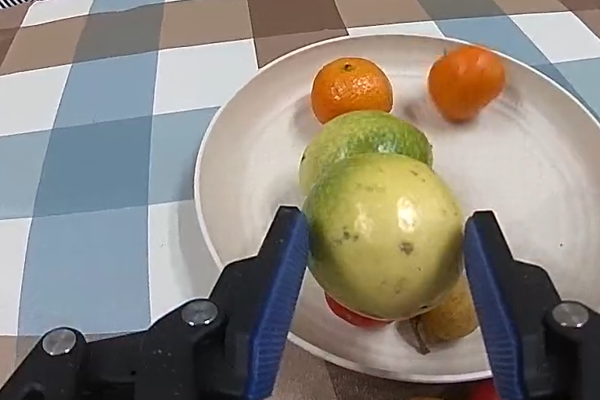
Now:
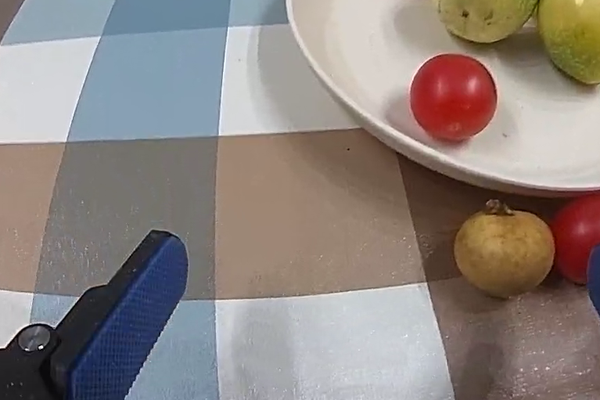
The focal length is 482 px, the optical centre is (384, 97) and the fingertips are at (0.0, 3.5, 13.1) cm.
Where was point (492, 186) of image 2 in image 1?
[404, 382]
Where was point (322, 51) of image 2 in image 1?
[239, 233]
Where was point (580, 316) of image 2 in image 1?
out of view
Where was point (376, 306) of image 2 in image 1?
out of view
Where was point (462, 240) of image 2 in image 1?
out of view
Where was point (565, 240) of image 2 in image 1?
out of view
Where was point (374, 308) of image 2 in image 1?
out of view
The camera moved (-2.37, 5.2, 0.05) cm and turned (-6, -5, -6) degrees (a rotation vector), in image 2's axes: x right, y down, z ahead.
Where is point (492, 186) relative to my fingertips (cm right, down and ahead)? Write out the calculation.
Match in image 1: (404, 382)
Lens distortion: too large to triangulate
Depth ~ 15.2 cm
Right of the camera = (x - centre x) * depth / focal length = (492 - 384) * 15.2 / 482 = 3.4 cm
Down from the camera = (y - centre y) * depth / focal length = (186 - 97) * 15.2 / 482 = 2.8 cm
From the fingertips = (right, down, depth) - fingertips = (3.4, 2.8, 15.2) - (0.0, 3.5, 13.1) = (3.4, -0.7, 2.1) cm
Between the fingers? no
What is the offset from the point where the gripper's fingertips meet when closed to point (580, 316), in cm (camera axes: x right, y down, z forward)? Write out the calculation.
Match in image 1: out of view, so can't triangulate
Depth ~ 14.3 cm
Right of the camera ~ 6.7 cm
Down from the camera ~ 7.5 cm
From the fingertips = (right, down, depth) - fingertips = (6.7, 7.5, 14.3) - (0.0, 3.5, 13.1) = (6.7, 4.0, 1.2) cm
Between the fingers? no
